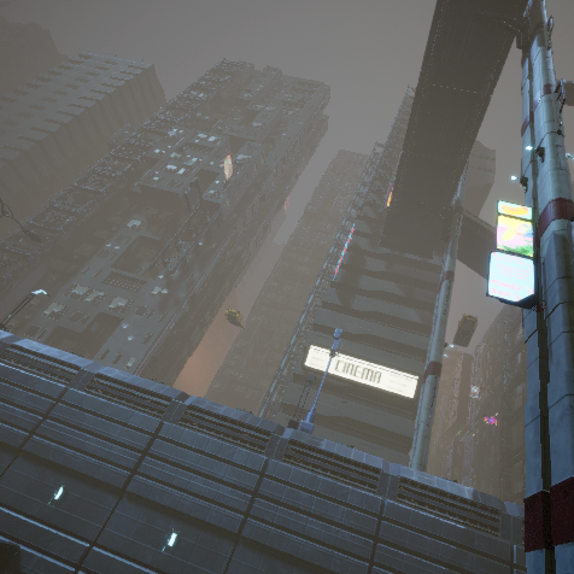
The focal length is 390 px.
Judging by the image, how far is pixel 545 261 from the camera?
36.4 ft

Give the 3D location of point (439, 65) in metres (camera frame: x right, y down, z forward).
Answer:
(11.81, -16.94, 29.96)

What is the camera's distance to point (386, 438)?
32.2 metres

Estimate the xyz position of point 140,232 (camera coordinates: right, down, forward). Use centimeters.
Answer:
(-1874, -693, 5193)

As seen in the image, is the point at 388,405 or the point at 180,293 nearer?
the point at 388,405

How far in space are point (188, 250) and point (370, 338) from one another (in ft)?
76.6

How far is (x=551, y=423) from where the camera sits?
8037mm

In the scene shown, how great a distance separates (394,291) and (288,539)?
1149 inches

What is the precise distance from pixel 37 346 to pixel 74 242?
28.7 metres

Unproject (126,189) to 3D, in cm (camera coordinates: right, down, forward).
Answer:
(-2182, -1310, 5552)

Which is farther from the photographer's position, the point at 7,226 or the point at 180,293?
the point at 7,226

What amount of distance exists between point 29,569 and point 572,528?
67.4 feet

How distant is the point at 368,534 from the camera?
55.2ft

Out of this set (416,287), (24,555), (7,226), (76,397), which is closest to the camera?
(24,555)

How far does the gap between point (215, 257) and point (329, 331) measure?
18.5 metres

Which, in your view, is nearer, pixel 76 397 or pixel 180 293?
pixel 76 397

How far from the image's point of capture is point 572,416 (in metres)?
7.46

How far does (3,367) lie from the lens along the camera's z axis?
75.7ft

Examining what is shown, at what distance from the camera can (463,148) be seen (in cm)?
3377

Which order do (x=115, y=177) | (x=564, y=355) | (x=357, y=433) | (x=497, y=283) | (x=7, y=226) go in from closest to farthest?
(x=564, y=355) < (x=497, y=283) < (x=357, y=433) < (x=115, y=177) < (x=7, y=226)

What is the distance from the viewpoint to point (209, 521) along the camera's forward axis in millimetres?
17446

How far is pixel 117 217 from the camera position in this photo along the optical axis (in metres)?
54.0

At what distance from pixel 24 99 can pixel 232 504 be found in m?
84.8
